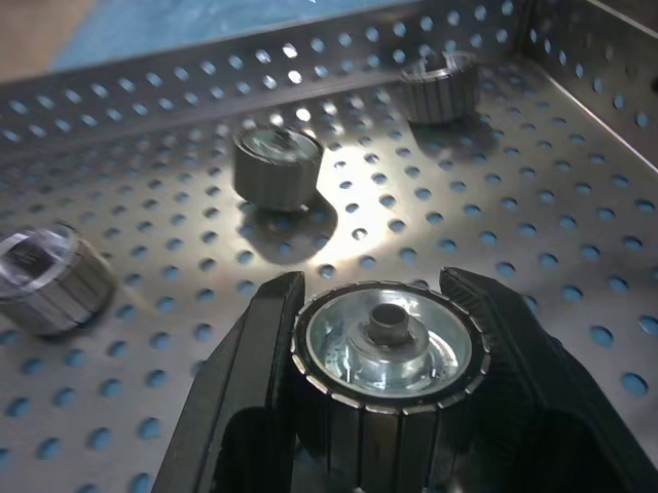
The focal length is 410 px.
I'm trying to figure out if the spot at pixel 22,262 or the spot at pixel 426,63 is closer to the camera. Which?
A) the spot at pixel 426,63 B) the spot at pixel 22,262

B) the spot at pixel 22,262

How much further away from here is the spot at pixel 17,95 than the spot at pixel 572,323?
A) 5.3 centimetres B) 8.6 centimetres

B) 8.6 centimetres

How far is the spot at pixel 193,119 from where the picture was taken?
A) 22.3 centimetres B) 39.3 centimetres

A) 22.3 centimetres

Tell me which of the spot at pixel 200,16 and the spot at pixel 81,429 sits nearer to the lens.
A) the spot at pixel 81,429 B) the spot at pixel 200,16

A) the spot at pixel 81,429

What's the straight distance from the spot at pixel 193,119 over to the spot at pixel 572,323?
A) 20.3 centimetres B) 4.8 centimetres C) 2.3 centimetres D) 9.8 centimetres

A) 20.3 centimetres

